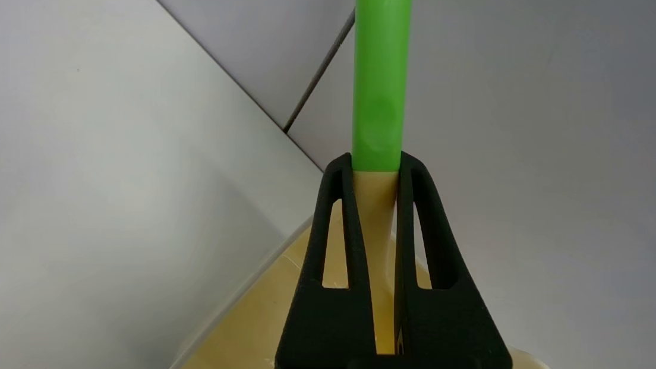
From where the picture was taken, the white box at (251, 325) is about 23.4 cm away.
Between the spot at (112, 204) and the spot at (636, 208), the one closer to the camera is the spot at (636, 208).
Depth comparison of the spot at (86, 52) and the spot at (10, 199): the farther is the spot at (86, 52).
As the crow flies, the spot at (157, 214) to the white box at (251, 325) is 8.9 cm.
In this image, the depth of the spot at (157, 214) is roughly 23.8 cm.
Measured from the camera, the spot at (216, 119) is 27.0 cm away.
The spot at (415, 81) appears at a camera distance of 18.8 cm.
